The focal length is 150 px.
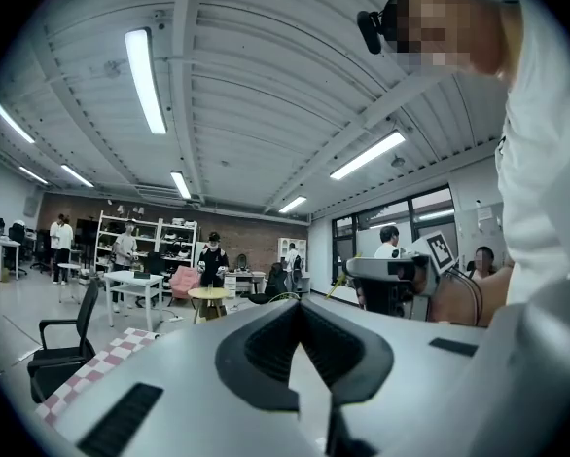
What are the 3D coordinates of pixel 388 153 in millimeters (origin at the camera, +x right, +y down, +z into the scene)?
(1717, -1263, 1970)

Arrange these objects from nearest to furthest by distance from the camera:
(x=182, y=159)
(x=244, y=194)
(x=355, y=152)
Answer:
(x=355, y=152), (x=182, y=159), (x=244, y=194)

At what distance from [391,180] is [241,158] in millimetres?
3209

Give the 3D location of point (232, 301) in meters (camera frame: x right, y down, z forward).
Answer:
(-1.430, 1.984, 3.678)

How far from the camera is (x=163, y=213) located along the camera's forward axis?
12.636 ft

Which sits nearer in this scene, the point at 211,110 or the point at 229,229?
the point at 211,110

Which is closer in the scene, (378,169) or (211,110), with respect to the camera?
(211,110)

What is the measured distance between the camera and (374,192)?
10.472ft

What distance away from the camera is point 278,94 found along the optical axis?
1.277 metres

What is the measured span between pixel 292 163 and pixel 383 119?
165.0 centimetres

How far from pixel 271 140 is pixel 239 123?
54.0 centimetres

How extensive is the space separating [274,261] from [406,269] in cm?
517.5

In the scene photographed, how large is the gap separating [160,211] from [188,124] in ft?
11.847

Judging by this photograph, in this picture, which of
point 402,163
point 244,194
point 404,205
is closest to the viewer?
point 402,163

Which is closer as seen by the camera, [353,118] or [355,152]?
[353,118]

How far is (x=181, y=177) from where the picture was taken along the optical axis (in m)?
2.361

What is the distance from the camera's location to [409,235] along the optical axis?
2.669 metres

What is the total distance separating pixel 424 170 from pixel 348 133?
1.991m

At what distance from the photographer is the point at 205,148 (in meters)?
2.167

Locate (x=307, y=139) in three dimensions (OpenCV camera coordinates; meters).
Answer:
(0.329, -1.322, 1.976)

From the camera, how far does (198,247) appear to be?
373.8 centimetres

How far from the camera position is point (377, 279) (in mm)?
184

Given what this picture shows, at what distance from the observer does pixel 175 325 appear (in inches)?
74.01
